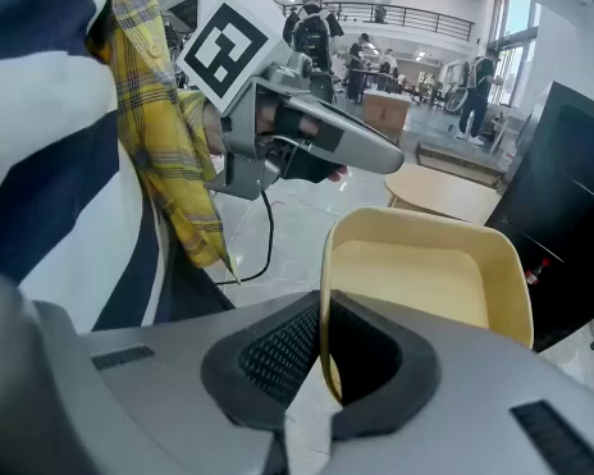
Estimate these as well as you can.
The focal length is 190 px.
Tell me how far into the scene the spot at pixel (213, 114) sits, measured from the camera. I need it in cm. Roughly is fine. Digits only.
16
Where along the depth axis is the spot at pixel (416, 232), counting from the camera in cm? Roughly is fine. Digits only.
14
From where this photo was taken, how far away is the spot at pixel (319, 234) in cm? Roughly is fine. Digits only.
108
